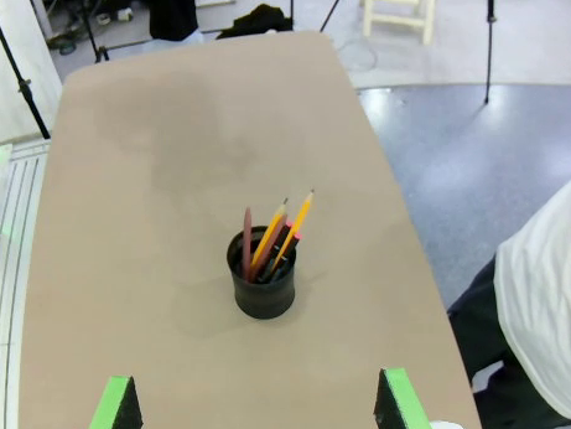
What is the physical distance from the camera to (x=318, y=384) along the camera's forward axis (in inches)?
20.78

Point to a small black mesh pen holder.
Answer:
(265,275)

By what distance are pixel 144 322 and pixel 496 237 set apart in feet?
5.422

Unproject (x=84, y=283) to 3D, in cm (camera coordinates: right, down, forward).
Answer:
(-29.5, 9.8, 61.0)

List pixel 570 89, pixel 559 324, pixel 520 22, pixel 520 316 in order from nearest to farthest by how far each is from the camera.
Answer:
pixel 559 324
pixel 520 316
pixel 570 89
pixel 520 22

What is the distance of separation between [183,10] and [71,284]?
1.724 m

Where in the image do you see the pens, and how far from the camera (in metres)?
(273, 237), 0.536 metres

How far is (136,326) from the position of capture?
0.572 metres

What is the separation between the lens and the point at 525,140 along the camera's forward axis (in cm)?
216.8

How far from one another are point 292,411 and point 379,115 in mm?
1935

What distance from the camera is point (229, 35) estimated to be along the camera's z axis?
7.325 feet

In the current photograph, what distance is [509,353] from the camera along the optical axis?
780mm

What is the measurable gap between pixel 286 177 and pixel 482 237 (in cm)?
137.0

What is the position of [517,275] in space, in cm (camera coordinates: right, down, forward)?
(37.9, 9.2, 66.1)

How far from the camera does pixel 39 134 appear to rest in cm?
197.9

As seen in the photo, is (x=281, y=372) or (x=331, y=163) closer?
(x=281, y=372)

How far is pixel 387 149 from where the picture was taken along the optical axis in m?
2.086

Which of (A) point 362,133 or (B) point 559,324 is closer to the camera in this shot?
(B) point 559,324

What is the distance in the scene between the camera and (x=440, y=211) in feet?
6.164
